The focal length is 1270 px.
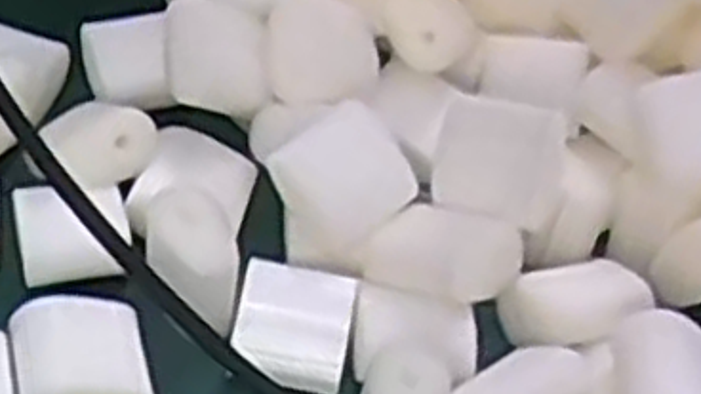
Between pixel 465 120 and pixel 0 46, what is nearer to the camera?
pixel 465 120

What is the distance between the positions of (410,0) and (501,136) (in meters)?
0.07

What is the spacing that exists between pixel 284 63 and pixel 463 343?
11.0cm

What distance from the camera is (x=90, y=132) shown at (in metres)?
0.41

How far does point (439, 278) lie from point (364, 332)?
0.088 ft

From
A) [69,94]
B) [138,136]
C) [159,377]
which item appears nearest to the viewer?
[159,377]

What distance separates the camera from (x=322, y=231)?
38.7 cm

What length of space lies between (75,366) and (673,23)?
220 mm

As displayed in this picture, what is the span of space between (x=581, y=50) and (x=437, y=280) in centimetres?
10.8

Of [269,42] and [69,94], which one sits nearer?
[269,42]

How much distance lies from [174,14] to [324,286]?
10.6 cm

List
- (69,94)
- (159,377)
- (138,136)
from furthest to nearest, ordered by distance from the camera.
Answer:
(69,94)
(138,136)
(159,377)

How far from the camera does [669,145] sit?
406 millimetres

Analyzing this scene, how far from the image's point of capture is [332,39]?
0.42m

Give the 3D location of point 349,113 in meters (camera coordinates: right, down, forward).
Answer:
(0.000, -0.026, 0.391)

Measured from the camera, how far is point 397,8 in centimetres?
43.3

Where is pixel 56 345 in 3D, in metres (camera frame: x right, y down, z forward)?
(-0.082, 0.042, 0.351)

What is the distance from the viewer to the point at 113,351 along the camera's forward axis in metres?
0.35

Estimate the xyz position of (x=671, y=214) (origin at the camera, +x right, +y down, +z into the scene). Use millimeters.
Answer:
(99, 5, 408)

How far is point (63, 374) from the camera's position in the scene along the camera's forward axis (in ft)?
1.14

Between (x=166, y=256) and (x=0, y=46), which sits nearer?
(x=166, y=256)

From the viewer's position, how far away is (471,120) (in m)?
0.38

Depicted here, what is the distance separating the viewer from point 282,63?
1.355ft
